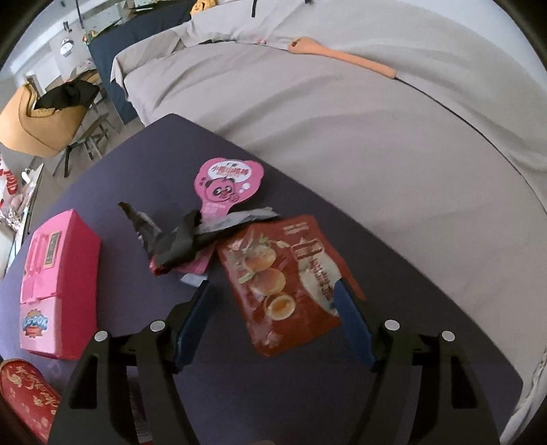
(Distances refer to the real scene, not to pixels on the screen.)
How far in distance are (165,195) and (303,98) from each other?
27.4 centimetres

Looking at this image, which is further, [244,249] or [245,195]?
[245,195]

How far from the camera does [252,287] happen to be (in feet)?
0.36

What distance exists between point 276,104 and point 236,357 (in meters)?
0.34

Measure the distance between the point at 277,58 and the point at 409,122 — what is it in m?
0.49

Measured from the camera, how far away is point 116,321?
108 mm

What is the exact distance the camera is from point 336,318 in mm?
107

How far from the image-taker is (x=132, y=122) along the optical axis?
1313 millimetres

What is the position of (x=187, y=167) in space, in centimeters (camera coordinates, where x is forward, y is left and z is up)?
(18.3, 8.3, 5.9)

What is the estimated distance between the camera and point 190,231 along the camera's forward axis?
0.12m

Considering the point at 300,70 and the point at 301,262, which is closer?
the point at 301,262

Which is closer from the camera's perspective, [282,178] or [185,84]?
[282,178]

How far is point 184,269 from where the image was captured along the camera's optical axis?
0.12m

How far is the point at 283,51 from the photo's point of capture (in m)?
0.58

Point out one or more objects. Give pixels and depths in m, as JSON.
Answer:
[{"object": "red snack wrapper", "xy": [283, 280], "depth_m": 0.109}, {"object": "grey covered sofa", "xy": [342, 119], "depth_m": 0.265}, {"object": "crumpled black wrapper", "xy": [178, 240], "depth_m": 0.115}, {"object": "pink panda lid", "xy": [225, 181], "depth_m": 0.150}, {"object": "wooden spoon", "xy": [342, 56], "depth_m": 0.458}]

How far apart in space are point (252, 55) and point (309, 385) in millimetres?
862

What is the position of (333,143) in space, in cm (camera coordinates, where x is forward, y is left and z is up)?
(24.0, -7.2, 10.8)

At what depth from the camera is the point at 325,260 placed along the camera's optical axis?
0.12 m
